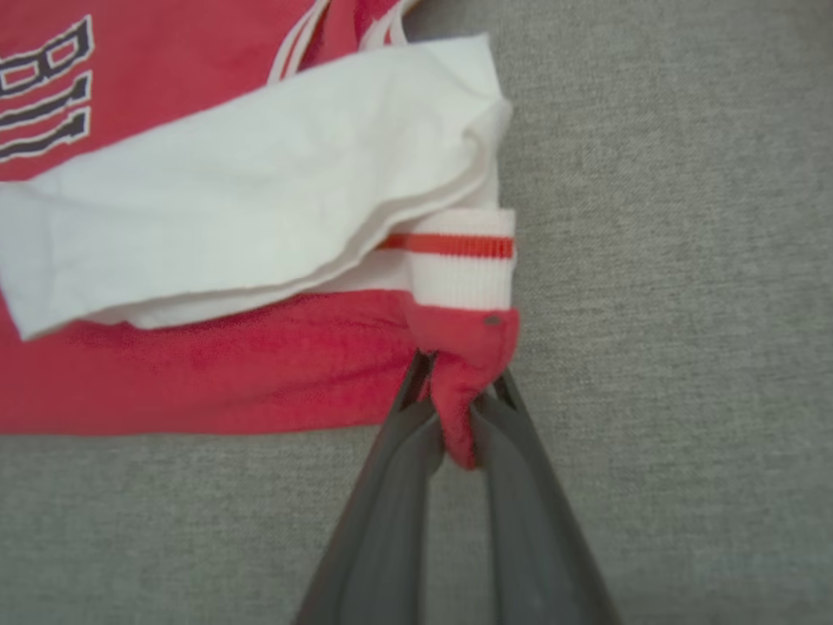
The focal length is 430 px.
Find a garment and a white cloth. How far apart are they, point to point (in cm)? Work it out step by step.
Garment: pixel (63, 85), depth ≈ 14.9 cm
White cloth: pixel (202, 220), depth ≈ 9.9 cm
Gap in the image plane ≈ 10.1 cm
Depth gap = 14.9 - 9.9 = 5.0 cm
Distance = √(gap in the image plane² + depth gap²) = √(10.1² + 5.0²) = 11.3 cm
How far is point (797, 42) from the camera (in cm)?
12.0
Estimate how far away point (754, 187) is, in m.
0.110
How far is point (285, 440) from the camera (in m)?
0.111
